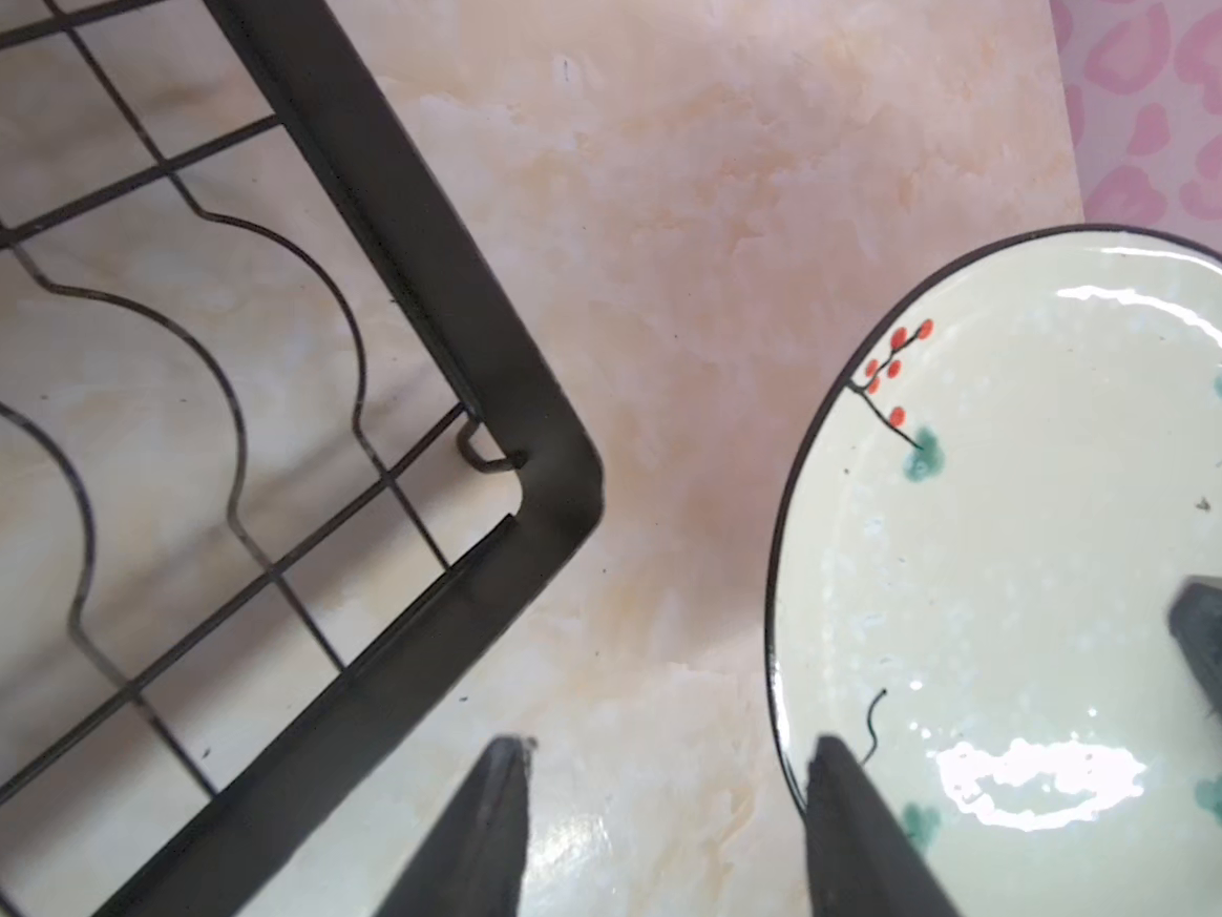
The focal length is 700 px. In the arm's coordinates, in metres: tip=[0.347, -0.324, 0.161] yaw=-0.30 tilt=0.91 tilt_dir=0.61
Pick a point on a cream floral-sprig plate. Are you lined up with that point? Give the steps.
Cream floral-sprig plate: at (1043, 562)
Where the gripper would land if lowered vertically: (362, 644)
Error right in the image ≈ 0.156 m
Error up in the image ≈ 0.020 m
Image right, in the arm's axes = (cos(yaw), sin(yaw)) = (cos(-0.30), sin(-0.30)) = (0.955, -0.296)
Image up, in the arm's axes = (-sin(yaw), cos(yaw)) = (0.296, 0.955)
Move = error right × image right + error up × image up = 0.156 × (0.955, -0.296) + 0.020 × (0.296, 0.955) = (0.155, -0.027) m
Target = tip + move = (0.347, -0.324) + (0.155, -0.027) = (0.502, -0.351) m
Length of the move = √(0.155² + (-0.027)²) = 0.157 m
Lined up (within 0.02 m)? 0.157 ≥ 0.02, so no
